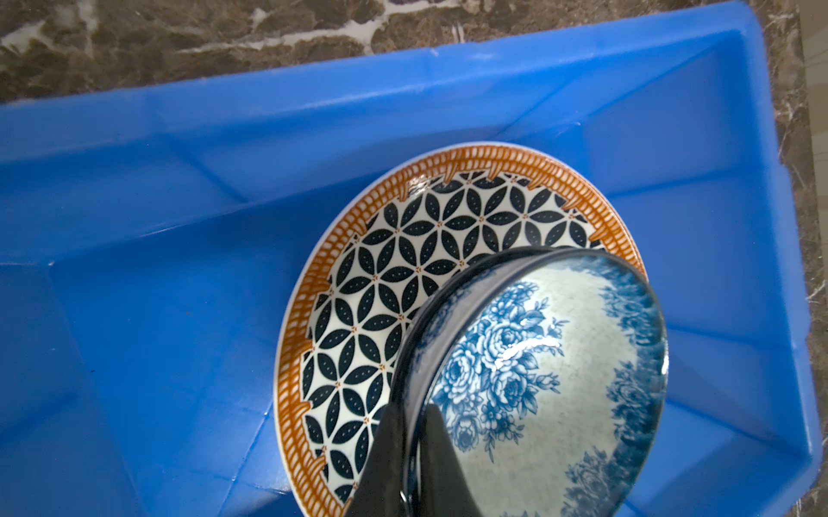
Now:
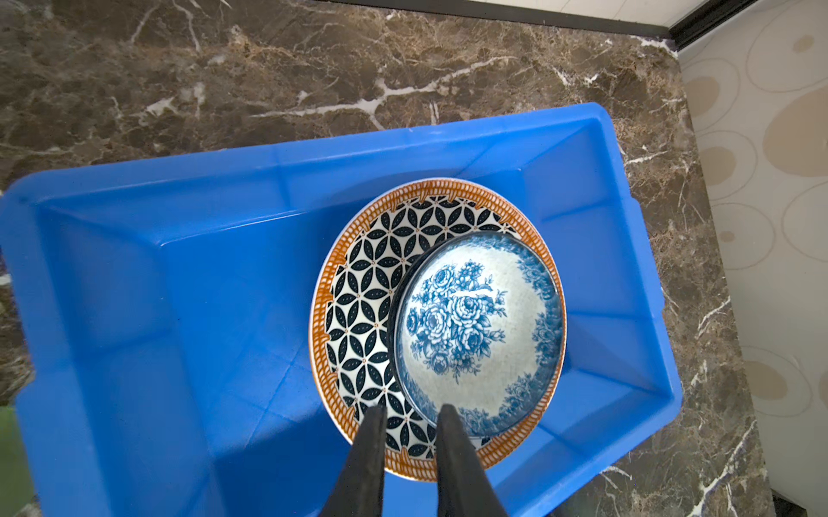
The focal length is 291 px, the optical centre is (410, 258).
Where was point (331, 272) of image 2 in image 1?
[306, 307]
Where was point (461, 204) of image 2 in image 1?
[507, 183]
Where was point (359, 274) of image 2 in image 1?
[353, 299]
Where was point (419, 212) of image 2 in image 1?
[443, 198]
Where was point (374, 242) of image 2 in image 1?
[375, 248]
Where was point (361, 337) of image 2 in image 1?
[361, 388]
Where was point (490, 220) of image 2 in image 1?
[550, 205]
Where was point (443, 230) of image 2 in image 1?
[477, 222]
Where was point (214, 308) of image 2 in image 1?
[145, 351]
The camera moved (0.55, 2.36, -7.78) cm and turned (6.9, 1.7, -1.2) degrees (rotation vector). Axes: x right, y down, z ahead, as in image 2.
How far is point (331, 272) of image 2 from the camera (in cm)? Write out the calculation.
Same point in image 1: (306, 307)
Lens distortion: small
With the camera's turn undone = (306, 307) rotated by (-6.9, -1.7, 1.2) degrees = (292, 342)
Shift in y = 342 - 272 = 70 px
Pixels from centre = 342 - 258 = 84 px
Depth = (focal length * move down - pixels from centre * move ahead) / shift = (291 * 2.36 - 84 * (-7.78)) / 70 = (686.76 - (-653.52)) / 70 = 1340.28 / 70 = 19.1 cm
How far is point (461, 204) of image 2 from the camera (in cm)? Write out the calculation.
Same point in image 1: (507, 183)
Lens distortion: small
With the camera's turn undone = (507, 183) rotated by (-6.9, -1.7, 1.2) degrees = (497, 222)
Shift in x = 497 - 461 = 36 px
Pixels from centre = 497 - 410 = 87 px
Depth = (focal length * move right - pixels from centre * move ahead) / shift = (291 * 0.55 - 87 * (-7.78)) / 36 = (160.05 - (-676.86)) / 36 = 836.91 / 36 = 23.2 cm
